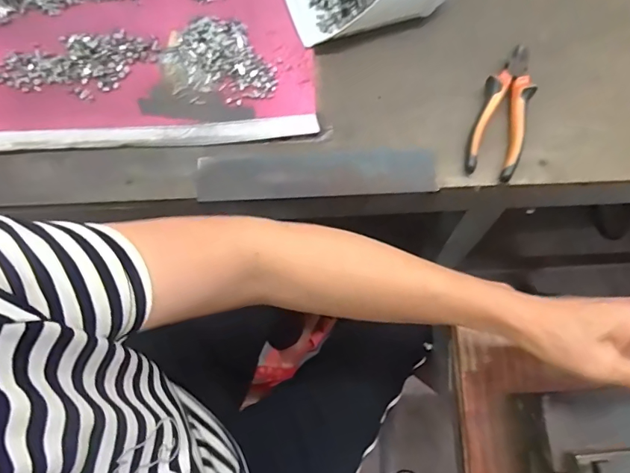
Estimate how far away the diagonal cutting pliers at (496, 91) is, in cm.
46.3
